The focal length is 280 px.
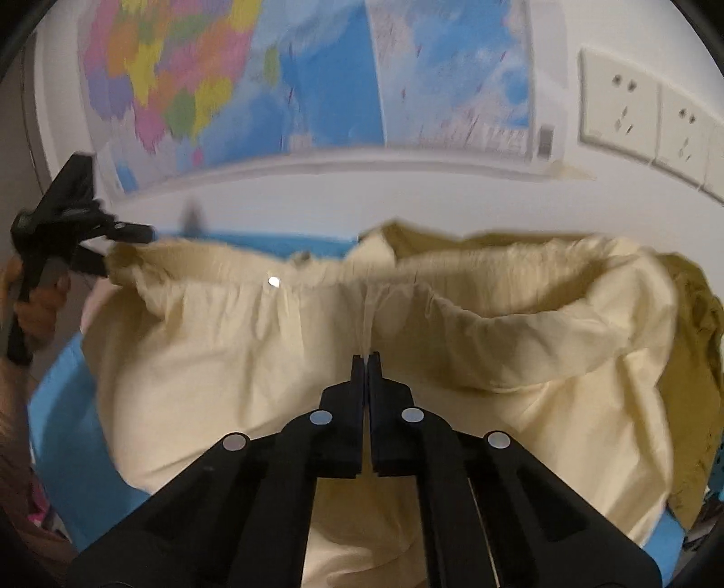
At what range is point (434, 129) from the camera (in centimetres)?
21.4

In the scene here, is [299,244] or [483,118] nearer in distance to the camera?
[483,118]

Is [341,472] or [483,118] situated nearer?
[341,472]

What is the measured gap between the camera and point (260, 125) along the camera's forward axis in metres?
0.260

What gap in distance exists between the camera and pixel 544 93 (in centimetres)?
15.1

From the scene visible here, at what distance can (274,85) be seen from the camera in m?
0.222

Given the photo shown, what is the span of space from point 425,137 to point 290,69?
0.156 metres

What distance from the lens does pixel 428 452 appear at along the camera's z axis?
0.061 meters

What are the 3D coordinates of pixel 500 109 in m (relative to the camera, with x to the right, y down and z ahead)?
(0.116, -0.159, 0.178)

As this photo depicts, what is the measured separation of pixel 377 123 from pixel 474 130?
9.0cm

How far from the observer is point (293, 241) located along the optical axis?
0.356 m

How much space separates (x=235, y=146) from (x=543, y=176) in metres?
0.348

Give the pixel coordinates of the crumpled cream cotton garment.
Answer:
(344, 335)

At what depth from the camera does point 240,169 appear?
0.311 m

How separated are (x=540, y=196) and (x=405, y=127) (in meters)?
0.143

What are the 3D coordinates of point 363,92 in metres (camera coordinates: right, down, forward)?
(-0.001, -0.188, 0.209)

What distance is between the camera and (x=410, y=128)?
22.0 cm

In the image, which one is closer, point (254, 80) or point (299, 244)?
point (254, 80)
